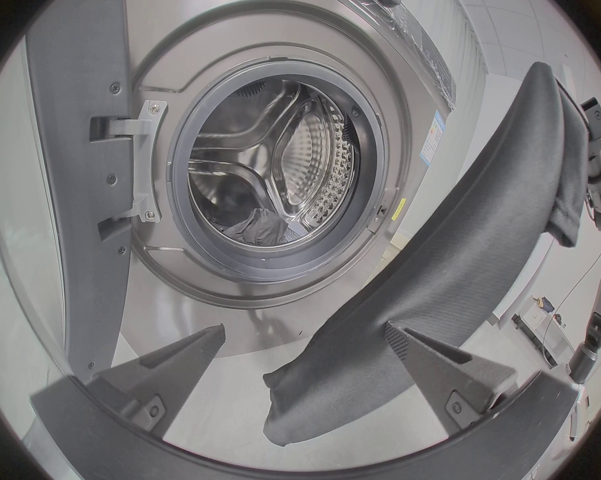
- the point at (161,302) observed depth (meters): 0.209
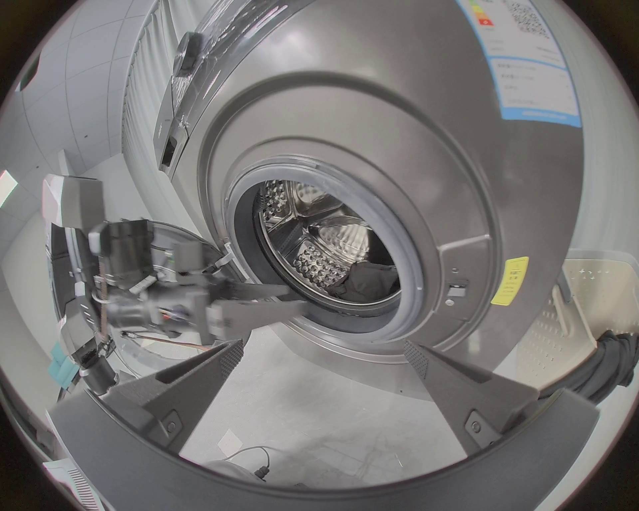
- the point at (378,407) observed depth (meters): 0.387
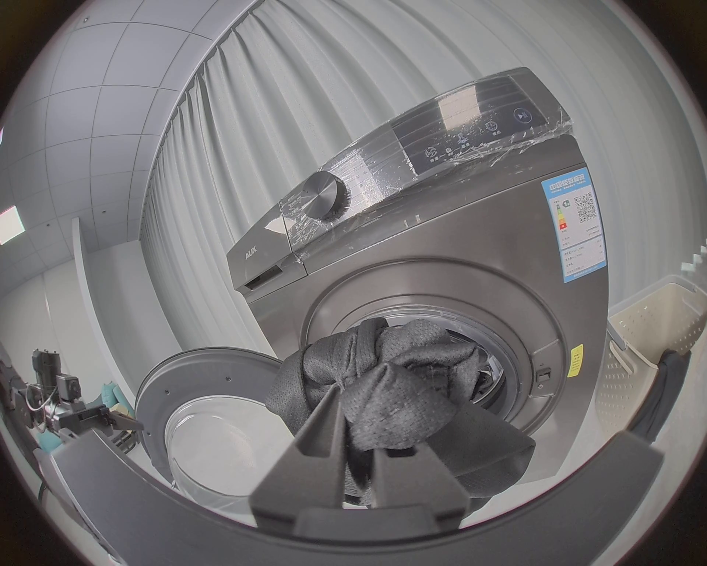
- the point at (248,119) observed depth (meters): 0.797
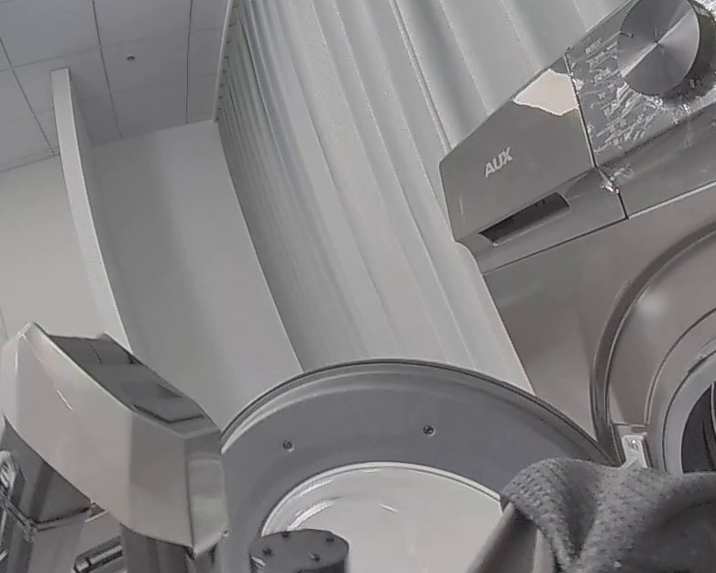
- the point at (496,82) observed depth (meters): 1.046
